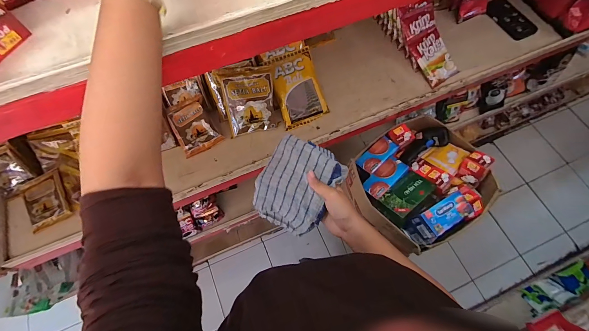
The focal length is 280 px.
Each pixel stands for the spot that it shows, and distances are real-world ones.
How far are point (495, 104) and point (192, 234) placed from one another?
1.309 m

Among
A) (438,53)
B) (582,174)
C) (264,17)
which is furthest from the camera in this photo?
(582,174)

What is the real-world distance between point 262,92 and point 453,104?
83.7 cm

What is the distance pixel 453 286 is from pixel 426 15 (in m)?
1.294

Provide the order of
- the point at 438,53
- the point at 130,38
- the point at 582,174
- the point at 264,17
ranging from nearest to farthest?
the point at 130,38
the point at 264,17
the point at 438,53
the point at 582,174

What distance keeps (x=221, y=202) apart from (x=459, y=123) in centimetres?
103.7

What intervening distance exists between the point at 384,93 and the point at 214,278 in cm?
124.3

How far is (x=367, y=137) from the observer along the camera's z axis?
3.766 ft

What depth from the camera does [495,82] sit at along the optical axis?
3.675ft

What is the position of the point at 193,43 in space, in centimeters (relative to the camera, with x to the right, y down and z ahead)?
(-11.8, -14.2, 32.2)

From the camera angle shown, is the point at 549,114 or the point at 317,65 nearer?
the point at 317,65

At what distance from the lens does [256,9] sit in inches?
12.83

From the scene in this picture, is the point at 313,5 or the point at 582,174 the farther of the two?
the point at 582,174

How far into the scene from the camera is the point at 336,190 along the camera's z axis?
1.488 ft

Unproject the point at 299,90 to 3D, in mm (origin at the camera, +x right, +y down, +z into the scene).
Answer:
(12, -189, 698)

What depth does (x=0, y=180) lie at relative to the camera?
647mm

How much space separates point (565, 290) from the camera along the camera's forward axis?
1.283 meters

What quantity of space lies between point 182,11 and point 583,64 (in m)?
1.809

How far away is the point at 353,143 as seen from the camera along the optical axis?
1165 mm

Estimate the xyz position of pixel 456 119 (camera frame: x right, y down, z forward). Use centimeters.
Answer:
(67.4, -19.4, 115.3)

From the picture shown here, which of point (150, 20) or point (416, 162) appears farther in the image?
point (416, 162)

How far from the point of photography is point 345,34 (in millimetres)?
851

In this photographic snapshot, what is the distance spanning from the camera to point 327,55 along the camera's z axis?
0.816 metres
